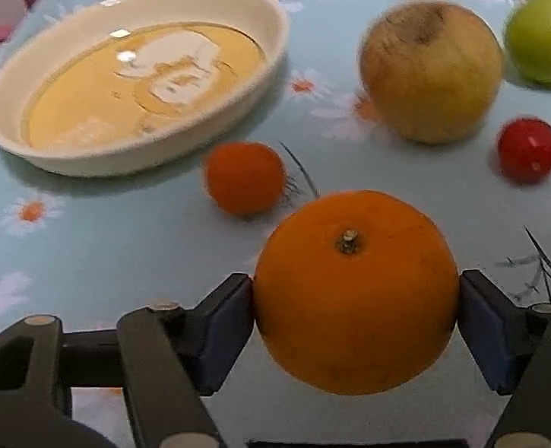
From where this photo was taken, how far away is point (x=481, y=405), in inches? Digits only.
7.3
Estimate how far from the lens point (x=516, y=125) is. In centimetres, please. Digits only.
24.7
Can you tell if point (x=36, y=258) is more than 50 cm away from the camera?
nope
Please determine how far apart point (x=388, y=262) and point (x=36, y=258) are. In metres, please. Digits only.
0.205
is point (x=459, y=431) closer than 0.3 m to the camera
yep
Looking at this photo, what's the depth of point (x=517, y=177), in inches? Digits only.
10.1
